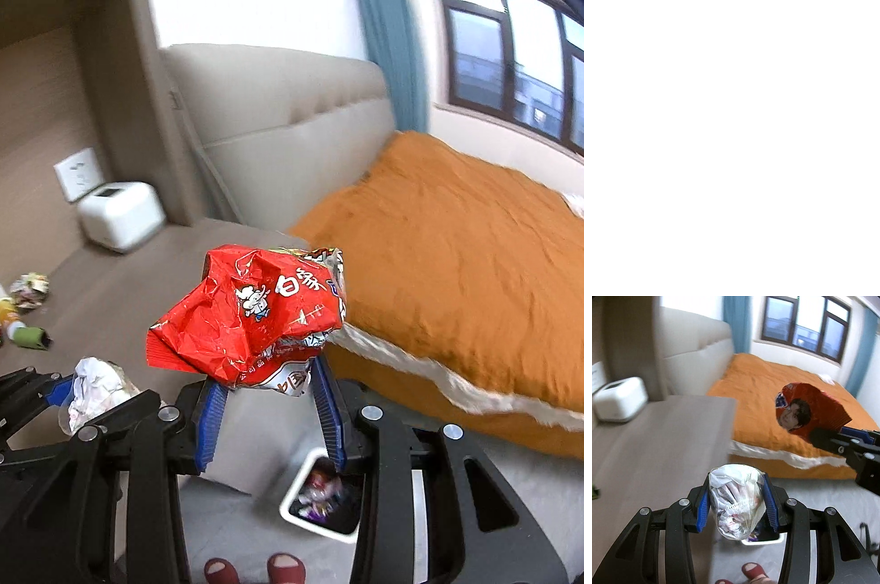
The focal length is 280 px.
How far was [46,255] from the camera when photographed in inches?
14.71

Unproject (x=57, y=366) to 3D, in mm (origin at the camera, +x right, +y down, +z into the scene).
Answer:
(-293, 95, 243)

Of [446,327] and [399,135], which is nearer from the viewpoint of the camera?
[446,327]

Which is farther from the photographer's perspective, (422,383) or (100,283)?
(422,383)

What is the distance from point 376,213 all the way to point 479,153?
1578 millimetres

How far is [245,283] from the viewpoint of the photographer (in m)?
0.11

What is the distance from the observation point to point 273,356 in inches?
4.00

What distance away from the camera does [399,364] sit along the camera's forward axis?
0.66 m

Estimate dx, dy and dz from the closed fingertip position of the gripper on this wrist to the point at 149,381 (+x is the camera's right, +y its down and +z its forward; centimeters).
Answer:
(-12.9, 5.0, 10.4)

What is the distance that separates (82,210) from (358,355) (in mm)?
734

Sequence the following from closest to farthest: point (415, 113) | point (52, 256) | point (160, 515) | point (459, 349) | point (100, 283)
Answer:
point (160, 515)
point (100, 283)
point (52, 256)
point (459, 349)
point (415, 113)

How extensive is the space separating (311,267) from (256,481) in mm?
718

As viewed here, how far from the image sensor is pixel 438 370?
59.4 centimetres

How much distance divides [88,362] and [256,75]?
27.26 inches

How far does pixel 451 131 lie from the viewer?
1608mm

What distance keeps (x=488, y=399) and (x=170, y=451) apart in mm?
732

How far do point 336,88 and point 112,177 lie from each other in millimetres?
872

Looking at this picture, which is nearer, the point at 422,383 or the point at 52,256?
the point at 52,256

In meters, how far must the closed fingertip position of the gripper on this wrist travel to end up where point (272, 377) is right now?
0.03

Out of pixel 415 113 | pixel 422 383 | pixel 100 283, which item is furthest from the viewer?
pixel 415 113

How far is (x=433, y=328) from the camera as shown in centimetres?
58.7

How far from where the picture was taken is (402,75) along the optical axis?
4.660 ft

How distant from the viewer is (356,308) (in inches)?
26.09

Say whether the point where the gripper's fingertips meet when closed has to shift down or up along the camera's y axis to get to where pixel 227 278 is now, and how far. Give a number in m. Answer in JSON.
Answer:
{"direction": "up", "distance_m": 0.043}

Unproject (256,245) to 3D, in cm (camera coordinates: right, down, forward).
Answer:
(-4.8, -6.4, 37.5)

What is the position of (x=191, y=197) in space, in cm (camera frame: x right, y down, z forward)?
(-16.2, -15.5, 41.2)

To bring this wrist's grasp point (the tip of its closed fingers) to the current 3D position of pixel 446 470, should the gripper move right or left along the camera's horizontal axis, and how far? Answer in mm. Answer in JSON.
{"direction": "right", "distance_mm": 52}
